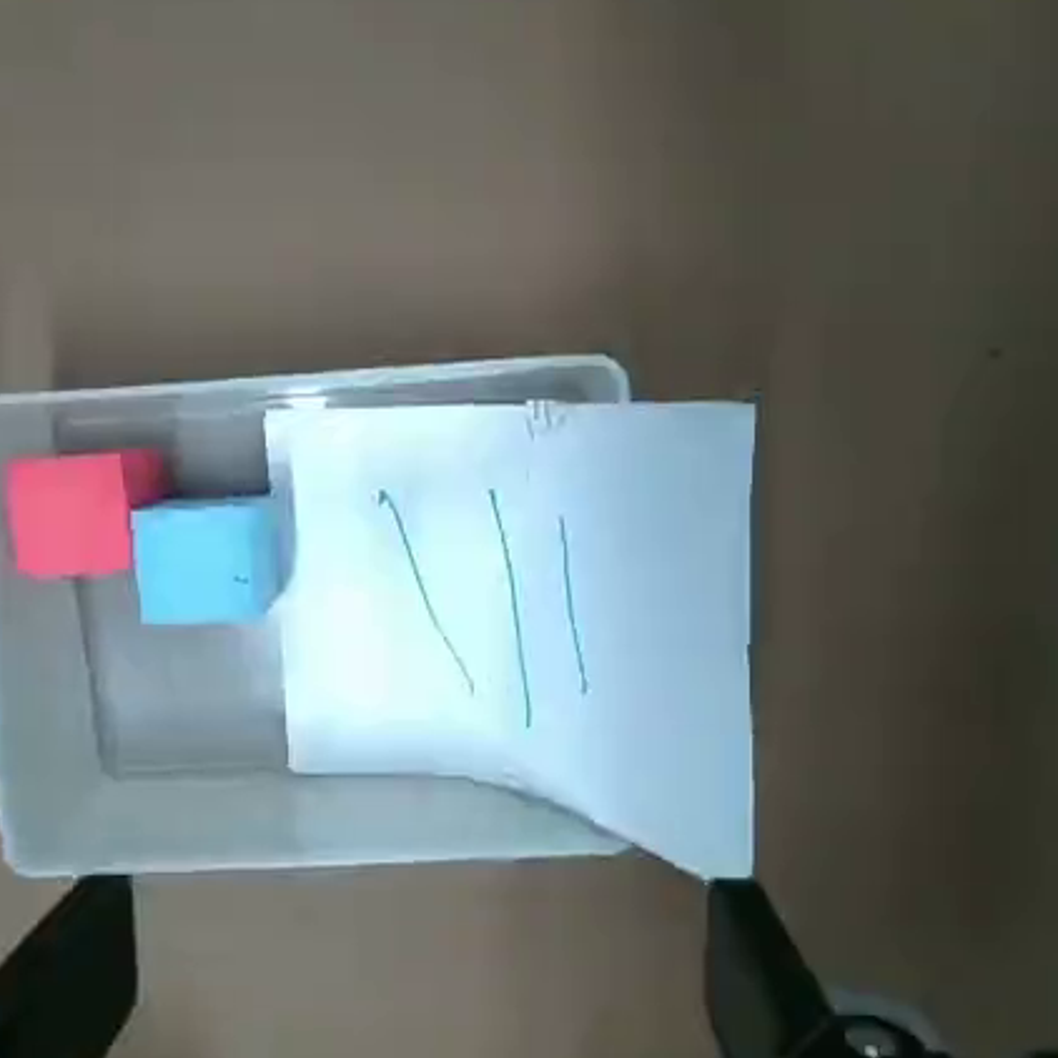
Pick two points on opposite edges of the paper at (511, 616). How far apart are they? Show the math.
Real size ≈ 21.0 cm
Edge pixels: (511, 407), (511, 785)
Apparent size = 785 - 407 = 378 px
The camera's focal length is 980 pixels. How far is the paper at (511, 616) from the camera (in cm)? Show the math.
Distance = focal length * real size / apparent size = 980 * 21.0 / 378 = 54.4 cm
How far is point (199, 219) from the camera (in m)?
0.52
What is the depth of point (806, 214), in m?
0.51
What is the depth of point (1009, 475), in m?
0.54
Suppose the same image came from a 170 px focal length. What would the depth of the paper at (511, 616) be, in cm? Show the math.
Distance = focal length * real size / apparent size = 170 * 21.0 / 378 = 9.4 cm
